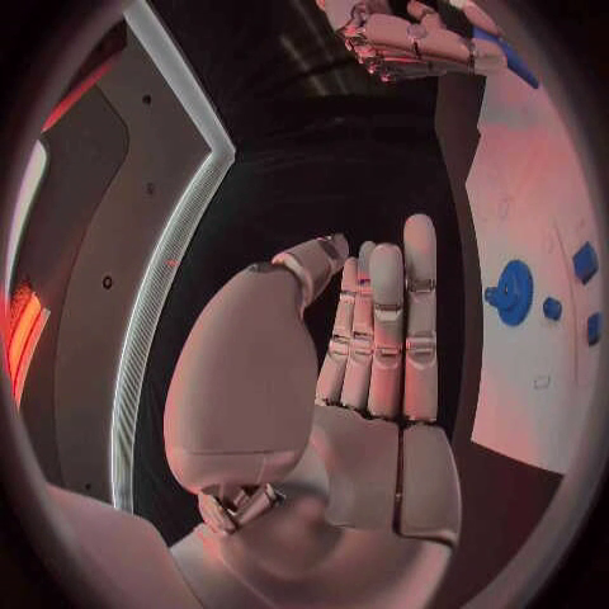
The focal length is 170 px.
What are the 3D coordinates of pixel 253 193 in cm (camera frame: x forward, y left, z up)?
(99.0, 34.2, 57.3)

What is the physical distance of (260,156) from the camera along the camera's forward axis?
3.581ft

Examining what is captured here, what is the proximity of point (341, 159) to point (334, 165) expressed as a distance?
0.178ft

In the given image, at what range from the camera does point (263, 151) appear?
1.10 meters

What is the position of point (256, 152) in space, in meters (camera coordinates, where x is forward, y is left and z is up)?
(1.130, 0.391, 0.960)

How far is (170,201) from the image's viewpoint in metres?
1.06

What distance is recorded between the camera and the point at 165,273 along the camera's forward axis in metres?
1.08

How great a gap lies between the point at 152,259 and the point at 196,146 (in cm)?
82.7

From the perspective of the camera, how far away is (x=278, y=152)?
1017 millimetres

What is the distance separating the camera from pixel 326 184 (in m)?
0.79

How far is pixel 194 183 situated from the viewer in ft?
3.79

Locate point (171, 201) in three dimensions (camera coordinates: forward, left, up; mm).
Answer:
(1066, 1102, 685)

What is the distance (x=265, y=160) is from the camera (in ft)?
3.43

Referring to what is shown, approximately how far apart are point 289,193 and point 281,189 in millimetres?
79

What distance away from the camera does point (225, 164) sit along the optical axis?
123.7 cm

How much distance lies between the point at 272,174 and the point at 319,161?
31.4cm
